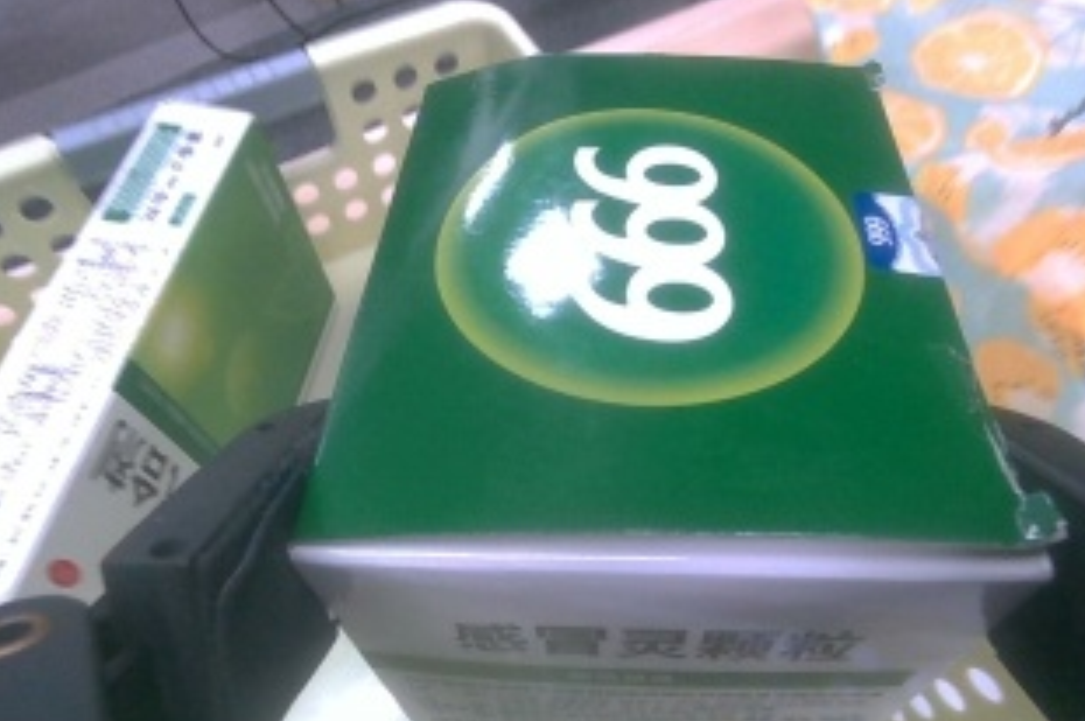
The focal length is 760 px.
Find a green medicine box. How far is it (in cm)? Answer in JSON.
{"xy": [673, 526], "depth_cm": 6.6}
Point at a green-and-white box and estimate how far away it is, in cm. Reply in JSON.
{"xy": [166, 337], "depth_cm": 18.7}
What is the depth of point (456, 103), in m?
0.102
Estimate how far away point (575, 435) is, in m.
0.071
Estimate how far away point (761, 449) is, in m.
0.069
